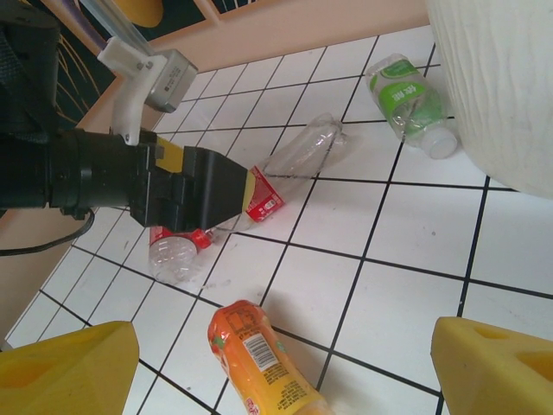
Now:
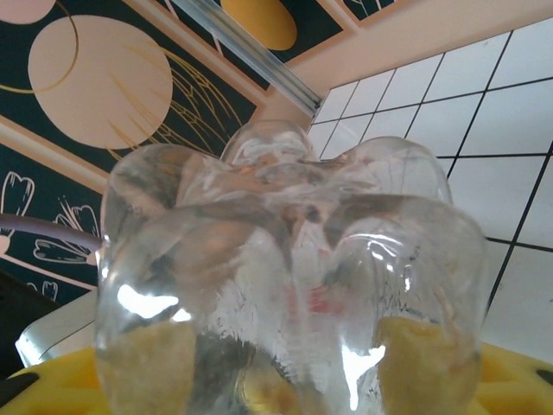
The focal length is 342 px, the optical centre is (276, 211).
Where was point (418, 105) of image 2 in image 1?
[262, 91]
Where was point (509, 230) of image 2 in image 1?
[315, 170]
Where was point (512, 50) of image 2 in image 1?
[326, 58]
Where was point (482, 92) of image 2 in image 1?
[306, 84]
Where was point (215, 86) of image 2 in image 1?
[71, 45]
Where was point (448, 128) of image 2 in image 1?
[282, 106]
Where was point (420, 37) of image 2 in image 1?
[266, 39]
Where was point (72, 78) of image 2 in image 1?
out of view
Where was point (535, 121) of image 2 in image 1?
[335, 103]
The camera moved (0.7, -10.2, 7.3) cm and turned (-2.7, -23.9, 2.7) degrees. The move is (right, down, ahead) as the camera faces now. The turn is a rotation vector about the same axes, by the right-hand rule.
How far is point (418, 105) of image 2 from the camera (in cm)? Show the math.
In image 1: (262, 91)
Lens distortion: small
Corrected for the turn = (262, 91) rotated by (2.7, 23.9, -2.7) degrees = (405, 60)
Parallax in y = 60 − 105 = -45 px
Pixels from centre = 60 − 211 = -151 px
Depth = (focal length × move down − pixels from centre × move ahead) ÷ parallax = (342 × (-10.2) − (-151) × 7.3) ÷ (-45) = (-3488.4 − (-1102.3)) ÷ (-45) = -2386.1 ÷ (-45) = 53.0 cm
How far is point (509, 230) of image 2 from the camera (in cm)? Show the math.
In image 1: (315, 170)
Lens distortion: small
Corrected for the turn = (315, 170) rotated by (2.7, 23.9, -2.7) degrees = (475, 140)
Parallax in y = 140 − 230 = -90 px
Pixels from centre = 140 − 211 = -71 px
Depth = (focal length × move down − pixels from centre × move ahead) ÷ parallax = (342 × (-10.2) − (-71) × 7.3) ÷ (-90) = (-3488.4 − (-518.3)) ÷ (-90) = -2970.1 ÷ (-90) = 33.0 cm
